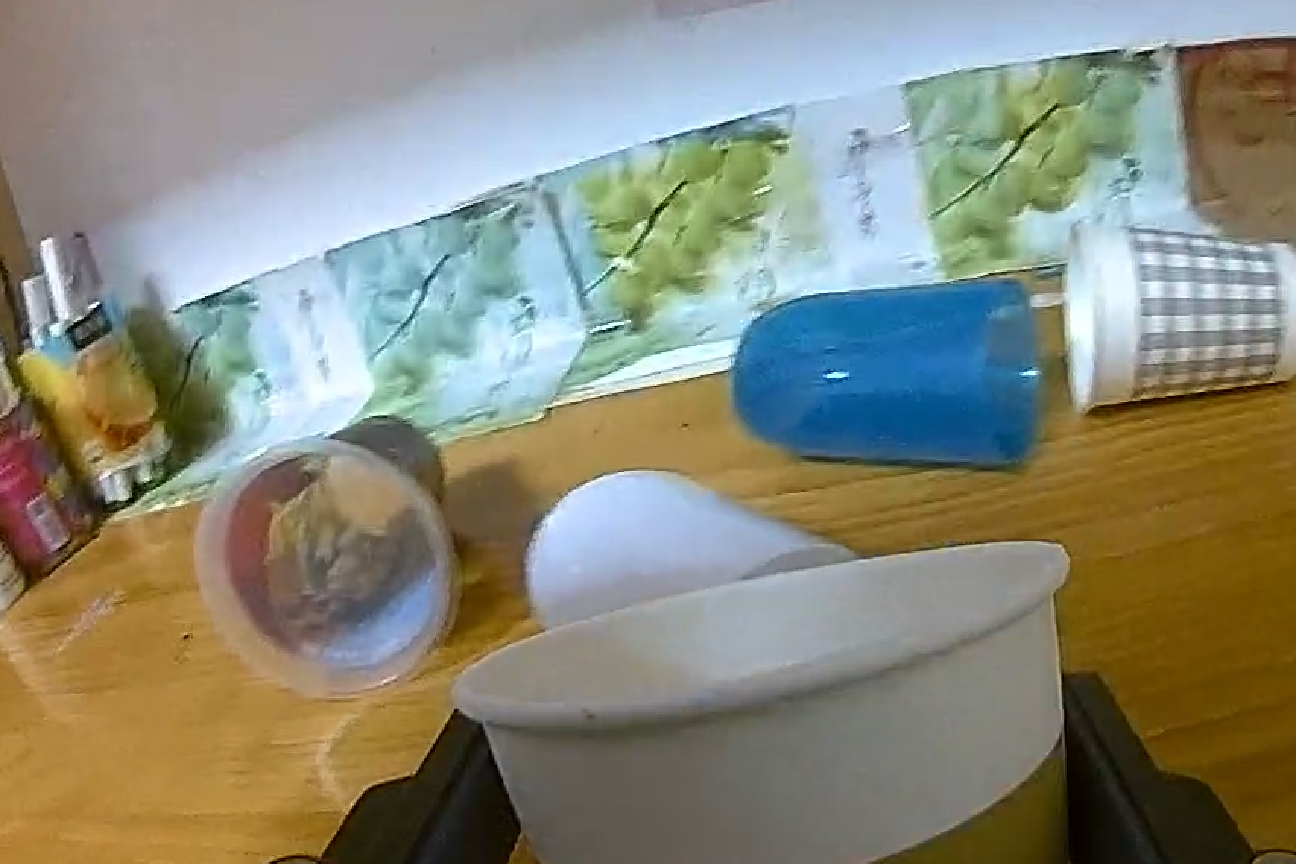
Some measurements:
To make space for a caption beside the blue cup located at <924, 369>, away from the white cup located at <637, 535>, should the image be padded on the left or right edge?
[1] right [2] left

1

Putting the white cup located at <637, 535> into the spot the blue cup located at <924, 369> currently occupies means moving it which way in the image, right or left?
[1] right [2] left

1

